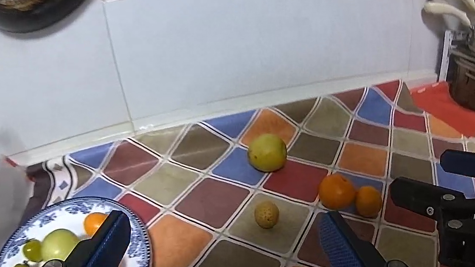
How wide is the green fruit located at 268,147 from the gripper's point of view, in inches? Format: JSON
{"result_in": 1.9}
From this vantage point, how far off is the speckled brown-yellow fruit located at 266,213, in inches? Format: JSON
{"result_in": 9.9}
